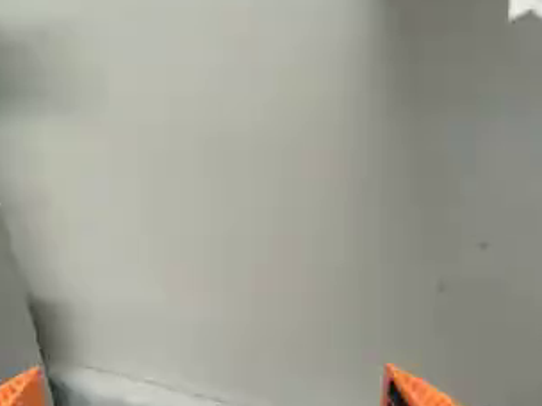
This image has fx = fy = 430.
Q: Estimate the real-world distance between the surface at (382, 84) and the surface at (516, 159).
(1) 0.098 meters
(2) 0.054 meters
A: 1
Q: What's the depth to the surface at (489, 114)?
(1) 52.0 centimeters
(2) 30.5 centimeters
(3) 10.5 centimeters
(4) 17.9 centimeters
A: 2
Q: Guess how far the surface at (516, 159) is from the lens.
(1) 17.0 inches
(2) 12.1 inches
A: 2
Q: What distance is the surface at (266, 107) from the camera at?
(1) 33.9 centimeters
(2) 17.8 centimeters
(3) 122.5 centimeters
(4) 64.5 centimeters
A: 1
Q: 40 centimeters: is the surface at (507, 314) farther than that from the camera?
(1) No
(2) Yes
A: 1
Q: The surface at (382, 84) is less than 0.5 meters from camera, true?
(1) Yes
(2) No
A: 1
